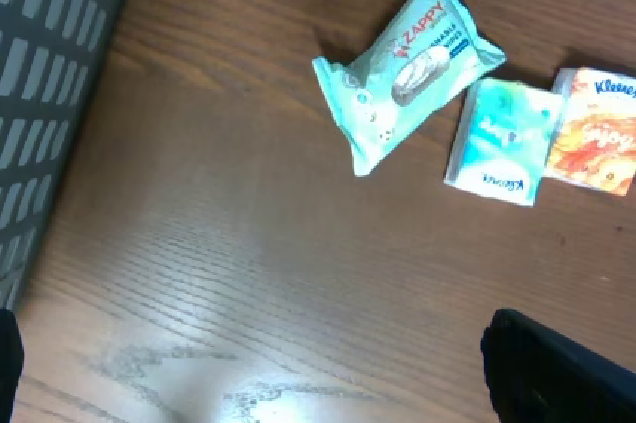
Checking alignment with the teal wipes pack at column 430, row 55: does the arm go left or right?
The teal wipes pack at column 430, row 55 is positioned to the gripper's right.
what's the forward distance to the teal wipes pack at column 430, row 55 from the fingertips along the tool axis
The remaining forward travel before the fingers are even with the teal wipes pack at column 430, row 55 is 22.6 cm.
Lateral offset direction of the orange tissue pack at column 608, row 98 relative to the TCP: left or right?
In the photo, the orange tissue pack at column 608, row 98 is found to the right of the gripper.
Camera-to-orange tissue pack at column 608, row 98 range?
Seen from the camera, the orange tissue pack at column 608, row 98 lies at a depth of 29.6 cm.
